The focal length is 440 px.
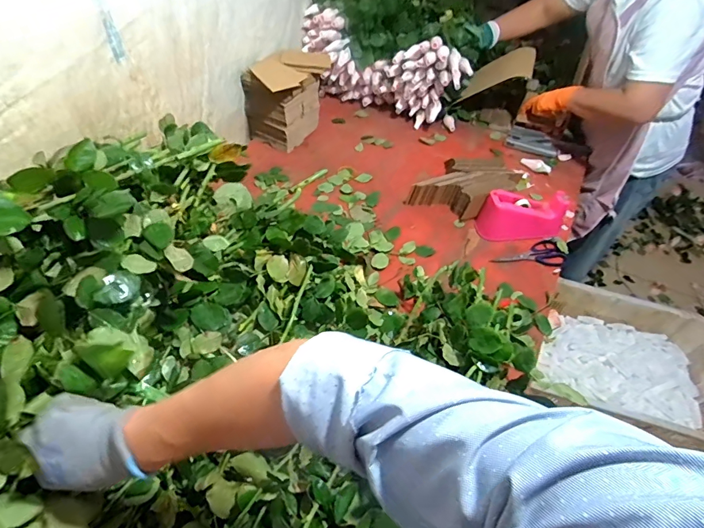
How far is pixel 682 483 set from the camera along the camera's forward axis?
0.19 m

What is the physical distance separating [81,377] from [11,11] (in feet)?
1.82

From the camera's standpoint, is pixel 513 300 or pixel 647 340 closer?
pixel 513 300

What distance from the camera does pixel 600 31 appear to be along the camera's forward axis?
1214 mm

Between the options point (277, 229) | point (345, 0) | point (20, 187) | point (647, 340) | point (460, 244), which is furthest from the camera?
point (647, 340)

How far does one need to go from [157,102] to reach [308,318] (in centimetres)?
57.8

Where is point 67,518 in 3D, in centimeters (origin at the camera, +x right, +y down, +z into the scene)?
(-29.9, 26.7, 45.9)

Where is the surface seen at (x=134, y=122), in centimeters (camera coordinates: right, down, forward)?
(-45.3, -29.5, 91.2)

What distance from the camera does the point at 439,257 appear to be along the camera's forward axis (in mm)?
1065

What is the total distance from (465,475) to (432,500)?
0.03 meters

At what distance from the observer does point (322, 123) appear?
54.04 inches

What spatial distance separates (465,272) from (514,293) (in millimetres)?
190

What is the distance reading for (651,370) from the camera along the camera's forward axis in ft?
5.07

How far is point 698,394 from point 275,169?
158.7 cm

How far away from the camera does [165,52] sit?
908mm

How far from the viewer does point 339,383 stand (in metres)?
0.32

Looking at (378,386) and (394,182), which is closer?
(378,386)

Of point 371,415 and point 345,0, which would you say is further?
point 345,0

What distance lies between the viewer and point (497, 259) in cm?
102.1

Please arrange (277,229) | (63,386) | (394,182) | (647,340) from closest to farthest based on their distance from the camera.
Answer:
(63,386)
(277,229)
(394,182)
(647,340)

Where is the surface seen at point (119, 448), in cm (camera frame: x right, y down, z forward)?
(-21.3, 16.9, 40.0)

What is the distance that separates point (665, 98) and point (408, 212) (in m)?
0.74

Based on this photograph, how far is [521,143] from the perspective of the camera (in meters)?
1.38
